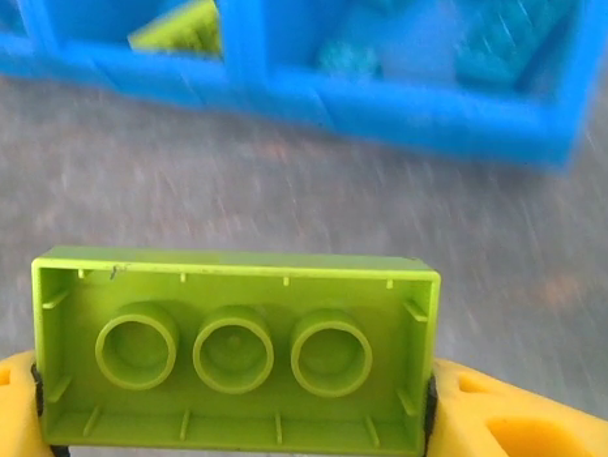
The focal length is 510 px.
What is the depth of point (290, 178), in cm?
30.0
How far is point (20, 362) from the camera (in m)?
0.088
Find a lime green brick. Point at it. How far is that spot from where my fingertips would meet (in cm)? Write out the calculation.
Where the fingertips would meet: at (247, 388), depth ~ 9.3 cm
Lime green brick: at (180, 350), depth ~ 8.6 cm
Forward = object depth - fingertip depth = 8.6 - 9.3 = -0.7 cm
Right of the fingertips ~ -1.1 cm
Down from the fingertips ~ -0.9 cm
Straight-line distance = sqrt(forward**2 + right**2 + down**2) = sqrt((-0.7)**2 + (-1.1)**2 + (-0.9)**2) = 1.6 cm
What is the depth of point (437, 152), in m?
0.276
